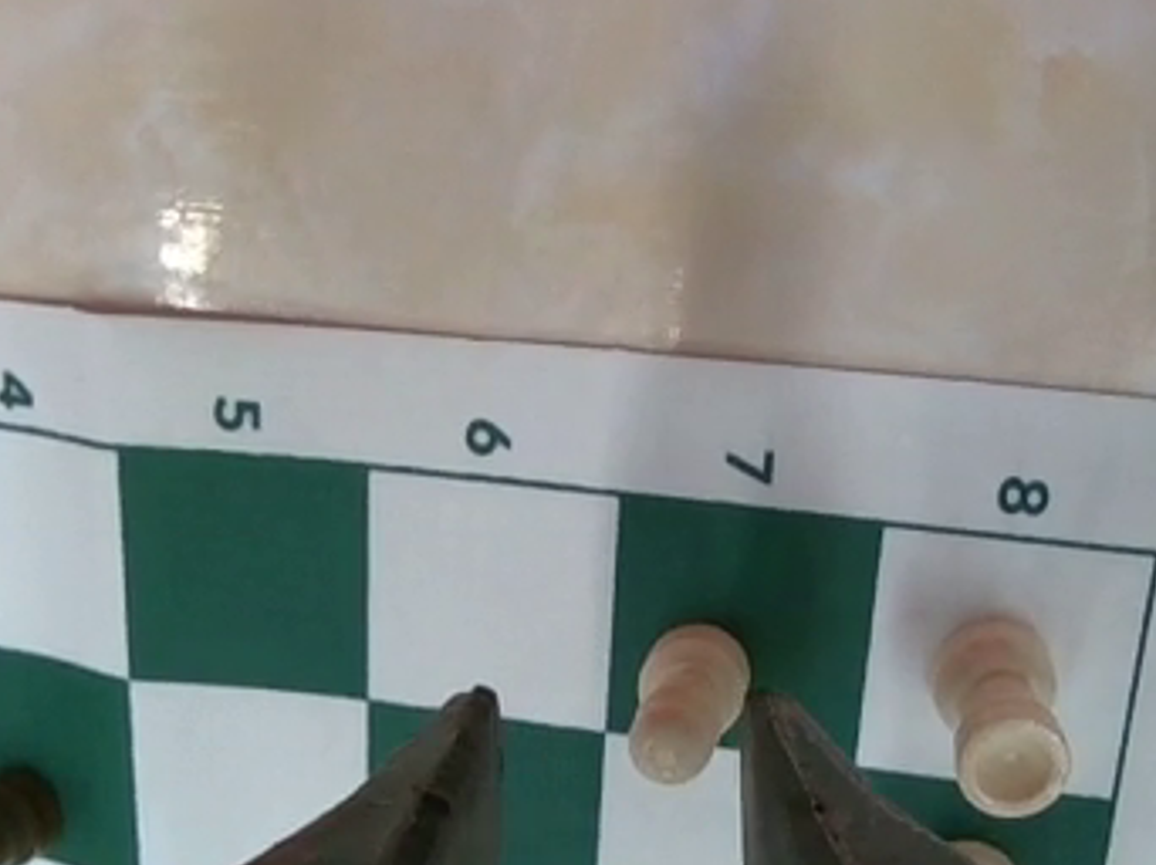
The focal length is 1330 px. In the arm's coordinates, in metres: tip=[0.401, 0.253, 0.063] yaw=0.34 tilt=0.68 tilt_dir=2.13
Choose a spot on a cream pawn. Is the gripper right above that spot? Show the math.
Cream pawn: at (687, 701)
Where the gripper would land: (673, 632)
Offset right in the picture ≈ 0.003 m
Offset up in the picture ≈ -0.006 m
Picture right, in the arm's axes = (cos(yaw), sin(yaw)) = (cos(0.34), sin(0.34)) = (0.943, 0.333)
Picture up, in the arm's axes = (-sin(yaw), cos(yaw)) = (-0.333, 0.943)
Move = offset right × picture right + offset up × picture up = 0.003 × (0.943, 0.333) + (-0.006) × (-0.333, 0.943) = (0.005, -0.005) m
Goal = tip + move = (0.401, 0.253) + (0.005, -0.005) = (0.406, 0.248) m
Length of the move = √(0.005² + (-0.005)²) = 0.007 m
Lined up (within 0.02 m)? 0.007 < 0.02, so yes
